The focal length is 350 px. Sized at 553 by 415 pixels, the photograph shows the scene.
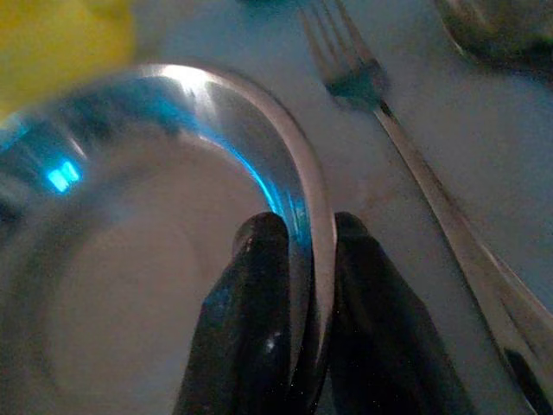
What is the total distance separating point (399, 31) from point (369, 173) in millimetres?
72

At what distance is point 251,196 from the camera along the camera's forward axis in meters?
0.131

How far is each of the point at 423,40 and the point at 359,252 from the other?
0.113m

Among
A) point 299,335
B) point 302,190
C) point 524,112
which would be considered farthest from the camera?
point 524,112

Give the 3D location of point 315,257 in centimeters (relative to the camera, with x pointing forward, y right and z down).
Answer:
(7.6, 0.8, 1.2)

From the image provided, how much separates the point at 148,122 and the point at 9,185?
63 mm

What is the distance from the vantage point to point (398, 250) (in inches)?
4.14

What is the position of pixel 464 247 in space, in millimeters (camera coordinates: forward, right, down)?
(100, 53, 13)

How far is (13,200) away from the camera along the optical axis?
14.6 cm

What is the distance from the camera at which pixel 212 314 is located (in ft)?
0.205

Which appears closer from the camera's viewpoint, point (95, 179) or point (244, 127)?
point (244, 127)

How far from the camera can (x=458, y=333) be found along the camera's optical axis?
0.090m

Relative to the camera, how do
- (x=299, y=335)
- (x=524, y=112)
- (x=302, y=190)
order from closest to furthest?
(x=299, y=335) → (x=302, y=190) → (x=524, y=112)

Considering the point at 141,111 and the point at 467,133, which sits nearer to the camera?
the point at 467,133

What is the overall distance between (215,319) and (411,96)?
0.362 ft

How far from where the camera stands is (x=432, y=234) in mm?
106

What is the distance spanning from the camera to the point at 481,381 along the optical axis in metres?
0.084

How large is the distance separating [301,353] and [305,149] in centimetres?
5.7

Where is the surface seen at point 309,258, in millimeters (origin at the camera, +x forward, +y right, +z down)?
(78, 7, 12)

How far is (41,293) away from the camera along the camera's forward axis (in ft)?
0.466

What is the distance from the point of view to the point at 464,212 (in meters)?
0.105

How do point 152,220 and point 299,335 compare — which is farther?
point 152,220
